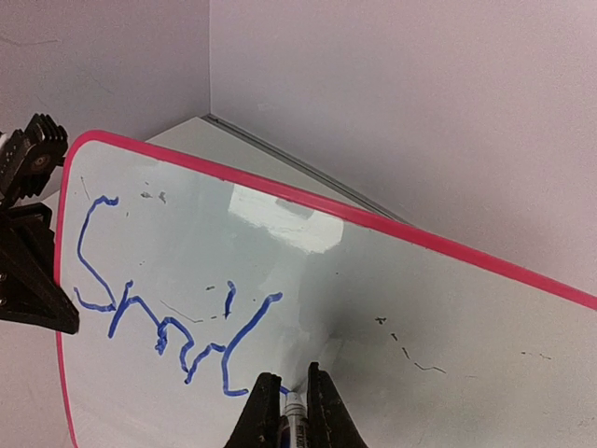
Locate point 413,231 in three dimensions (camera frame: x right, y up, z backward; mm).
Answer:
(47, -2, -117)

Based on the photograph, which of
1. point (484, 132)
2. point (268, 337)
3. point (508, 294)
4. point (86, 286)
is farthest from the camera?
point (484, 132)

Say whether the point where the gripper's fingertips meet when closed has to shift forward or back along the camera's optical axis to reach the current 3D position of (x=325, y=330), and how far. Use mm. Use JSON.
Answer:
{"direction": "forward", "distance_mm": 36}

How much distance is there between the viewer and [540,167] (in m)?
0.337

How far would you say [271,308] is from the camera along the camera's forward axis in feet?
0.440

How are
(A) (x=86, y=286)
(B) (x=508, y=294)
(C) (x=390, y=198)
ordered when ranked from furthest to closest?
(C) (x=390, y=198) → (A) (x=86, y=286) → (B) (x=508, y=294)

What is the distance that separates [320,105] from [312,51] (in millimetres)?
95

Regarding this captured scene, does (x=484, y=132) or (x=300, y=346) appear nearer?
(x=300, y=346)

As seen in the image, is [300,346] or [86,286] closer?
[300,346]

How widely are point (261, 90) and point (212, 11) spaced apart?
209 millimetres

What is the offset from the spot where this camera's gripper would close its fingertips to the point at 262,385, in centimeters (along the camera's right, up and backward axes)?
(-1.0, 0.8, 1.4)

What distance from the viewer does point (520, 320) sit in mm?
110

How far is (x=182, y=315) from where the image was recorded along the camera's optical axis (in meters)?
0.146

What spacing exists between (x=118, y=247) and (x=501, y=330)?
0.187 metres

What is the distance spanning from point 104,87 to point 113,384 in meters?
0.514

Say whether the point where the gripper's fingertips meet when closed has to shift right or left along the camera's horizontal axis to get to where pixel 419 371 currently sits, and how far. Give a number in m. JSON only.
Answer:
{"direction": "right", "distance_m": 0.053}

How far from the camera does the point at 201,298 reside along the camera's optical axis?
0.465 feet

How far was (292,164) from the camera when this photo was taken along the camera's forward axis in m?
0.618

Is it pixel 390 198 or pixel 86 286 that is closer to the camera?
pixel 86 286

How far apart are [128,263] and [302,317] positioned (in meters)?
0.092

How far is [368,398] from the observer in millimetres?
130

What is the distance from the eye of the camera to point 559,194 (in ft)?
1.091

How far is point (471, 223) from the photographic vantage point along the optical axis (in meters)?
0.457

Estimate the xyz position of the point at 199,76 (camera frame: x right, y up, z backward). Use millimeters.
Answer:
(-204, 329, -636)

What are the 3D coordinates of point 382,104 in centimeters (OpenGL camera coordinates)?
(13.8, 18.5, -45.3)

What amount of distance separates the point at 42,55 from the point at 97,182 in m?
0.422

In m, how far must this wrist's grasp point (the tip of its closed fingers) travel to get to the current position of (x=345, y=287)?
0.046
